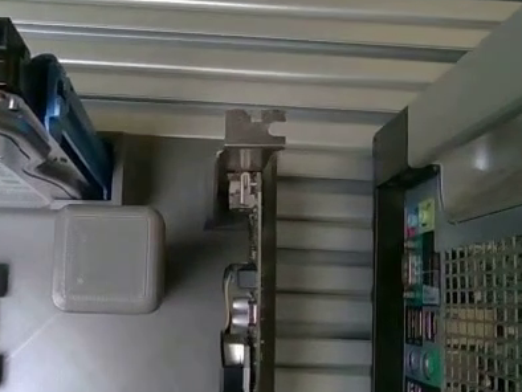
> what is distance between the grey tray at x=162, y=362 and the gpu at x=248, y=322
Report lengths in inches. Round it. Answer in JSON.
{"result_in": 3}
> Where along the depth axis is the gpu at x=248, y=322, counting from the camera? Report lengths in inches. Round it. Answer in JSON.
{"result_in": 8}
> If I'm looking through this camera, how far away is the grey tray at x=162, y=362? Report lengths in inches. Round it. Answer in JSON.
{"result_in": 10}
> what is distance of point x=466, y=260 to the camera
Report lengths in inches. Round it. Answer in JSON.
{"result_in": 9}
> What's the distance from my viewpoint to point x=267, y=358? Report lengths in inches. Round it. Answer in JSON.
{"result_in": 10}
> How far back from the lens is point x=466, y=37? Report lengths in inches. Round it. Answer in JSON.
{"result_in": 13}
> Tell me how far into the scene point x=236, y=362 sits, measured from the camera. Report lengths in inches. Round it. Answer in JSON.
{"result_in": 8}
